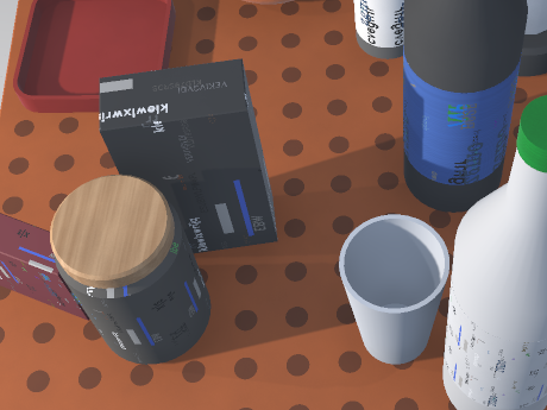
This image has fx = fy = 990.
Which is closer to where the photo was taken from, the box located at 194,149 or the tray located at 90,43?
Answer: the box
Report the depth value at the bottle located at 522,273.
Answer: approx. 0.479 m
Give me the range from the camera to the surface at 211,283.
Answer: approx. 0.733 m
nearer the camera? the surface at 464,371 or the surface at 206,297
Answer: the surface at 464,371
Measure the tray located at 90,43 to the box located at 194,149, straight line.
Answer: approx. 0.273 m
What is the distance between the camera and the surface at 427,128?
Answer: approx. 0.660 m
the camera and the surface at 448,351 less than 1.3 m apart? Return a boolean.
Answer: true
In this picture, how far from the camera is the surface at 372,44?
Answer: approx. 0.810 m
